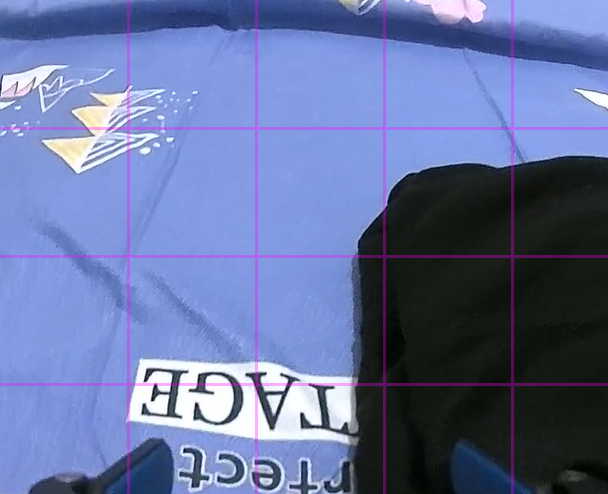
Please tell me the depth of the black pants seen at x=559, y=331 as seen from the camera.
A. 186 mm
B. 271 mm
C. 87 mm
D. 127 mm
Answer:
A
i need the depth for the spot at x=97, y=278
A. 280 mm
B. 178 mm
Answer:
A
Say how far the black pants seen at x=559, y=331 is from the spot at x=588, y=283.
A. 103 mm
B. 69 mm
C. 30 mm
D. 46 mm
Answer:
C
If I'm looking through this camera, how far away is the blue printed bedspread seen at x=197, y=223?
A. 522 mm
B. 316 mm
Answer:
B
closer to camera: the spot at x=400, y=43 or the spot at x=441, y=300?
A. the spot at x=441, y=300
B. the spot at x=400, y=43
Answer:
A
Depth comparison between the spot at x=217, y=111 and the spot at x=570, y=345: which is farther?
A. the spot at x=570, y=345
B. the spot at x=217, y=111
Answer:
B
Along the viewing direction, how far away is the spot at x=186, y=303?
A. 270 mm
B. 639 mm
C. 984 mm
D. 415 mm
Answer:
A
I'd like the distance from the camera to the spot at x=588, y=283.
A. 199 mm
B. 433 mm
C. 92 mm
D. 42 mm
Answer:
A
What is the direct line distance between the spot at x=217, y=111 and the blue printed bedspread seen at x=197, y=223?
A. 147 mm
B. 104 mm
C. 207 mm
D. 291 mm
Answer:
A
